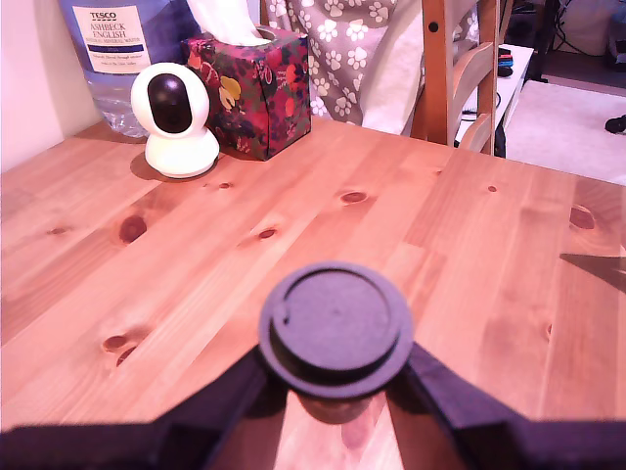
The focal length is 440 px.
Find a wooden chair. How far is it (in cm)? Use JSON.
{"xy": [460, 70], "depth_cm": 65.4}
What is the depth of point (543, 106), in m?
2.387
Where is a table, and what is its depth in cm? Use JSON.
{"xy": [469, 244], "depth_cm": 42.1}
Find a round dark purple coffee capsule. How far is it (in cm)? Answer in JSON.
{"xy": [335, 323], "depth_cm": 9.0}
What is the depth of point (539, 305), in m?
0.363
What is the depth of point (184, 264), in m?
0.403
